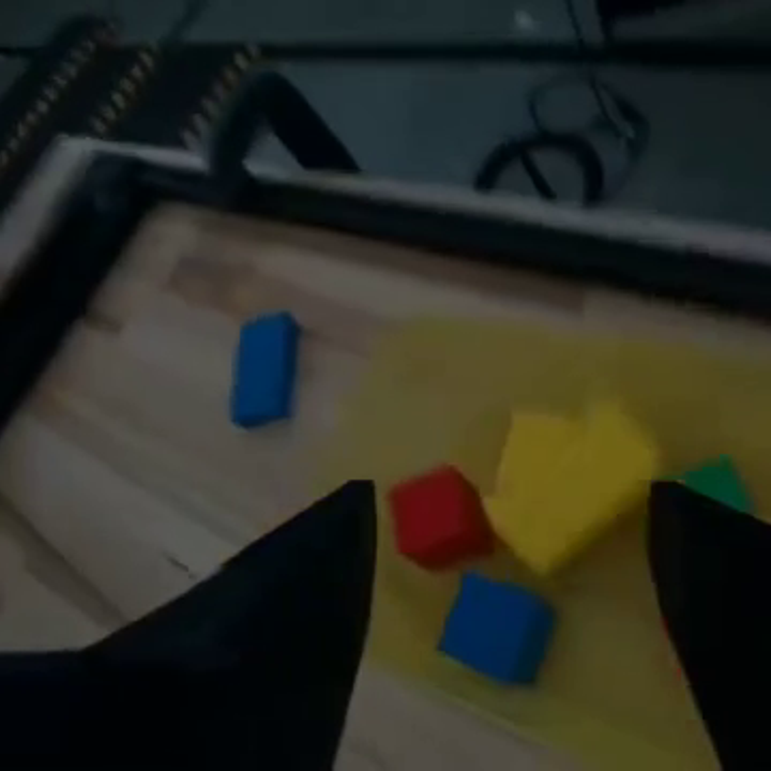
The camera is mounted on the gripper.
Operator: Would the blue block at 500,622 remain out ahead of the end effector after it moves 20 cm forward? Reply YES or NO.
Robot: NO
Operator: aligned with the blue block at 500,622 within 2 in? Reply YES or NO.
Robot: NO
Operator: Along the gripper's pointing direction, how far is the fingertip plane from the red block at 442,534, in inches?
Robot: Something like 5.4 in.
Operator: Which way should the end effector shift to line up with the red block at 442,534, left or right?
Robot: Left, as far as I can tell.
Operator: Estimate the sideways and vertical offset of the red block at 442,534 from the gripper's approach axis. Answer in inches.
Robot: In the tool frame, pointing the fingers straight at the red block at 442,534 calls for a shift of 0.6 in to the left and 3.6 in down.
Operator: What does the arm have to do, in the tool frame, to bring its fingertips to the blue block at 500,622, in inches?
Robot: Move the gripper 0.3 in to the right, 4.2 in down and 4.2 in forward.
